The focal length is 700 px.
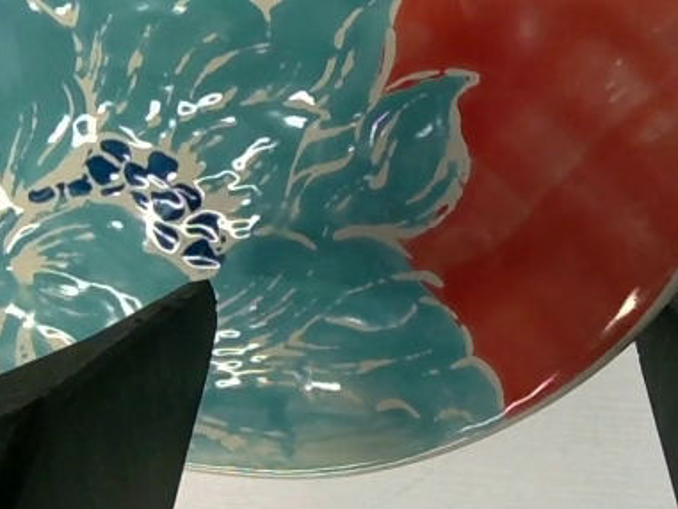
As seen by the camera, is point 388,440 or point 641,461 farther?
point 641,461

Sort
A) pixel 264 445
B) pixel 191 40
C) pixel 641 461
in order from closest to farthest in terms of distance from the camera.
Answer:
pixel 191 40 → pixel 264 445 → pixel 641 461

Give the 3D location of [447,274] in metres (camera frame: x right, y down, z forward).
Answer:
(0.021, 0.004, 0.137)

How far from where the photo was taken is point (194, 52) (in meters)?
0.14

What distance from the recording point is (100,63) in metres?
0.15

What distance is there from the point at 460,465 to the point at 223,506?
9.6 cm

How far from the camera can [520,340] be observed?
5.30 inches

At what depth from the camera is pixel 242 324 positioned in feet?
0.52

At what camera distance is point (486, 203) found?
5.09 inches

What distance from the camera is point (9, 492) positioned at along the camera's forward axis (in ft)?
0.28

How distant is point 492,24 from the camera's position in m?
0.12

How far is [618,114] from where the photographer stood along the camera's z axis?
0.11 metres

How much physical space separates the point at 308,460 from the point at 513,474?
109mm

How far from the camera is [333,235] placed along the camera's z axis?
14.3 centimetres

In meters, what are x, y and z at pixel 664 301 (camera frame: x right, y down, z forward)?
(0.058, 0.009, 0.121)

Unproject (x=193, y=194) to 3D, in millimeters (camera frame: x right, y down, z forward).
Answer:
(-31, -13, 154)

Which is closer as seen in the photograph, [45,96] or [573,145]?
[573,145]

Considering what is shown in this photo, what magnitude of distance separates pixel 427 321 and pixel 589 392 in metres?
0.10

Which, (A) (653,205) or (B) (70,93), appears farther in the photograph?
(B) (70,93)

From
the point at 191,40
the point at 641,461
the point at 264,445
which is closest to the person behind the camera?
the point at 191,40

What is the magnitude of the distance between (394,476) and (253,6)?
0.585 ft

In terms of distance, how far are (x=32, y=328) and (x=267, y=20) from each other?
0.10 m
